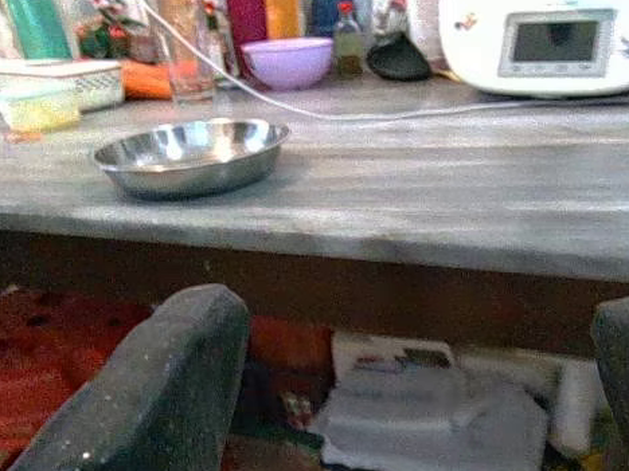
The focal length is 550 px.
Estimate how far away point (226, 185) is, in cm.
41.0
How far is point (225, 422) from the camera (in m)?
0.09
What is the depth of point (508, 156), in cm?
45.3
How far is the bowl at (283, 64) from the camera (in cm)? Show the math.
Physical size ≈ 12.1 cm
Endpoints: (249, 67), (331, 61)
Size in pixels = √((331 − 249)² + (67 − 61)²) = 82 px
Depth = focal length × physical size ÷ size in pixels = 550 × 12.1 ÷ 82 = 81.2 cm
